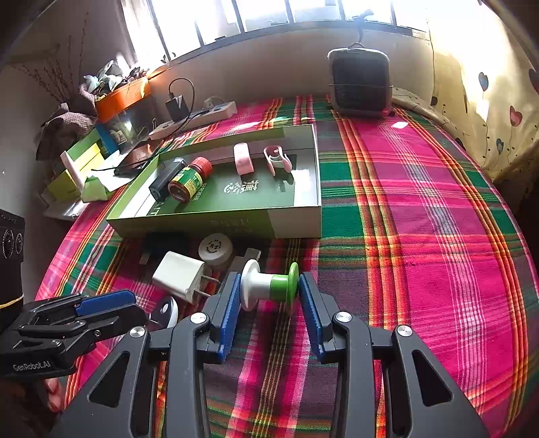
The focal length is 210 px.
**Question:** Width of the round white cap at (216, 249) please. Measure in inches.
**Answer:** about 1.0 inches

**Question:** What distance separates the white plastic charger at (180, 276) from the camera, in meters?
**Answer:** about 0.142 meters

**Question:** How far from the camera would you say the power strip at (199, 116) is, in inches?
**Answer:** about 17.3 inches

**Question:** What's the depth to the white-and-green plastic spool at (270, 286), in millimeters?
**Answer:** about 115 millimeters

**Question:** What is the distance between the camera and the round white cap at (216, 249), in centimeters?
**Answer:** about 15.5 centimeters

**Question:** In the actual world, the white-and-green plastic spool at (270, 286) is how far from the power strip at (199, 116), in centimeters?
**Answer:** about 47.7 centimeters

